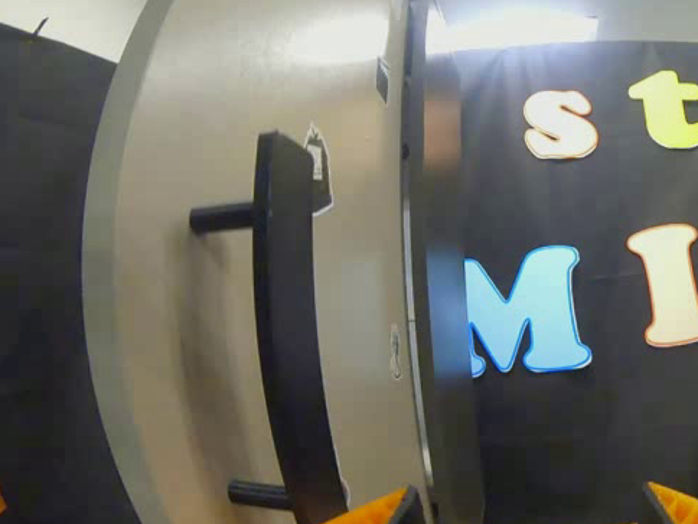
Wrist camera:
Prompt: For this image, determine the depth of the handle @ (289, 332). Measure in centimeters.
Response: I'd estimate 13.6 cm.

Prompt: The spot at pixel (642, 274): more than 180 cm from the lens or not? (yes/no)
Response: No

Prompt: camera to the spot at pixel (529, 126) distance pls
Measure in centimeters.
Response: The camera is 98.8 cm from the spot at pixel (529, 126).

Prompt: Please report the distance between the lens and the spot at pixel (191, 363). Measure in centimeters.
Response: Maybe 13.9 cm.

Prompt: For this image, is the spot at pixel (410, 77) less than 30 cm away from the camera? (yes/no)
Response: No

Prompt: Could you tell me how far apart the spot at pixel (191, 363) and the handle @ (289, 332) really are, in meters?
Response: My estimate is 0.036 m.

